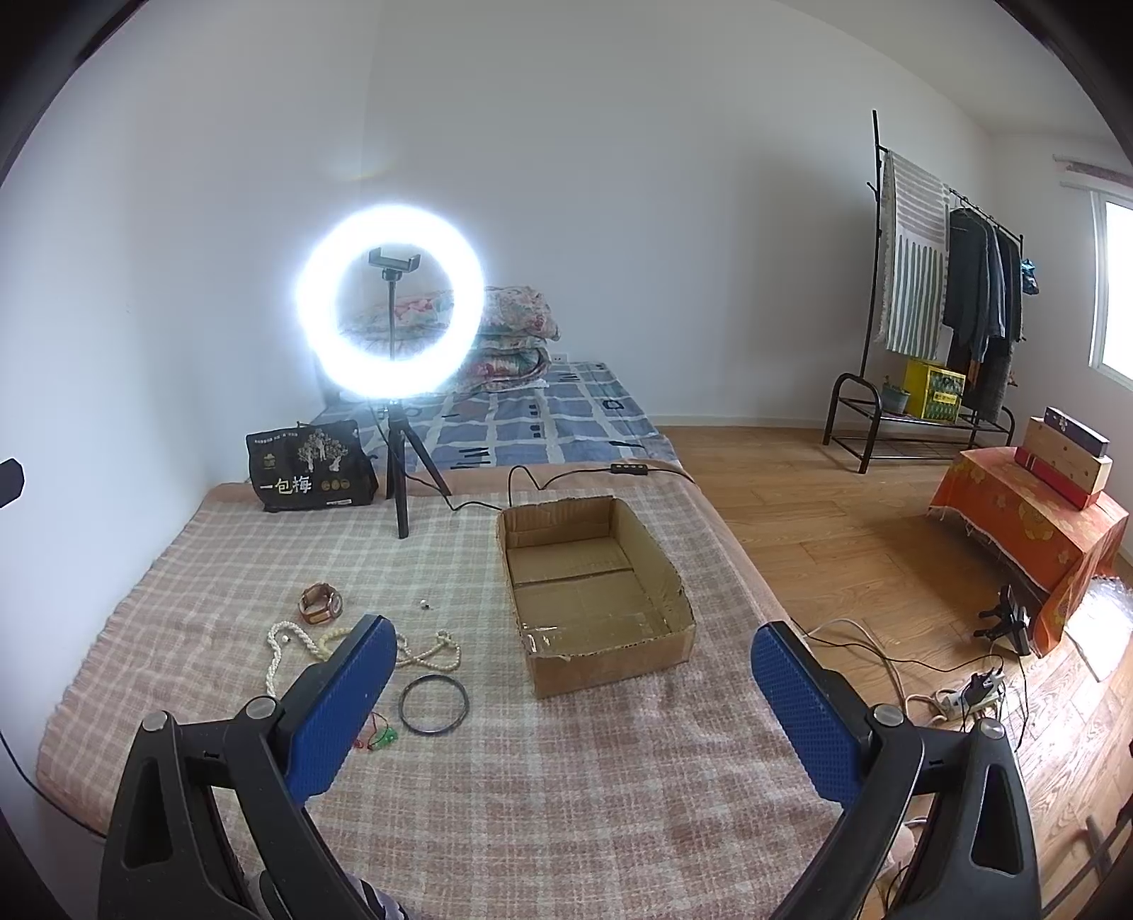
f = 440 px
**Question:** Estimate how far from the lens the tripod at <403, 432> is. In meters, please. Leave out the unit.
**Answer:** 0.629

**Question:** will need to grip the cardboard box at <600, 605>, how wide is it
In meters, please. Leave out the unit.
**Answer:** 0.189

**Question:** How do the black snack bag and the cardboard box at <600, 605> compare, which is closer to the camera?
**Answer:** cardboard box

